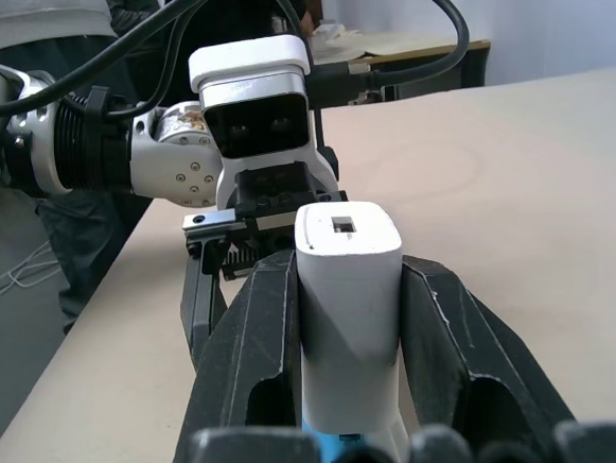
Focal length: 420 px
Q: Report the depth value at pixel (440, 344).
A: approx. 0.067 m
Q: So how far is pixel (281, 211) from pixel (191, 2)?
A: approx. 0.087 m
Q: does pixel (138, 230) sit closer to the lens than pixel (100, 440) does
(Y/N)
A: N
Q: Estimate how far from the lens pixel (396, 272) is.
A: approx. 0.084 m
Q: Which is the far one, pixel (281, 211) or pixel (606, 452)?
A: pixel (281, 211)
